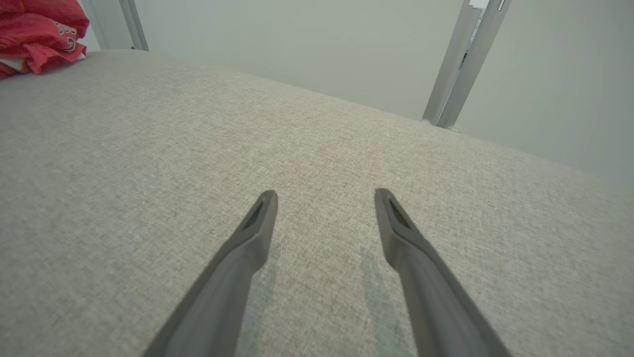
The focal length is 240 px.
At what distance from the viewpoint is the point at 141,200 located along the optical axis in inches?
5.65

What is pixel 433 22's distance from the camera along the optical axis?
1.540 feet

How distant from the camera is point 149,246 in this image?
0.397ft

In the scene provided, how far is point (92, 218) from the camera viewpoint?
131 mm

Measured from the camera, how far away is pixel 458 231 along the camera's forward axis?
0.469 feet

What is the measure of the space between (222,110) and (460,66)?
0.495m

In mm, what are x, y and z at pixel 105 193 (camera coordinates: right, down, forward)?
(-129, 10, 146)

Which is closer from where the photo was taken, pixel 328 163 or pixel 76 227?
pixel 76 227

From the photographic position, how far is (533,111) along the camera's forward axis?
47.8cm

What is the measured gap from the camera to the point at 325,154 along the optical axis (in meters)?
0.192

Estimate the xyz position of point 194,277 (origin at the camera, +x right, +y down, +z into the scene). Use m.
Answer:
(-0.055, 0.046, 0.111)

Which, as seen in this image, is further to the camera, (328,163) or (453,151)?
(453,151)

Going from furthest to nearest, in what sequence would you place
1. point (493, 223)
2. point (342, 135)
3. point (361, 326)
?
point (342, 135), point (493, 223), point (361, 326)

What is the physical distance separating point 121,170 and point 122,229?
5.5 centimetres

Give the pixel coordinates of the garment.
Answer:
(35, 34)

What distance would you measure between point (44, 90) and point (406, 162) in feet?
1.286

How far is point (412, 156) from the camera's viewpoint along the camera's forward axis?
20.4cm

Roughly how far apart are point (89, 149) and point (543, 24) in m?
0.659
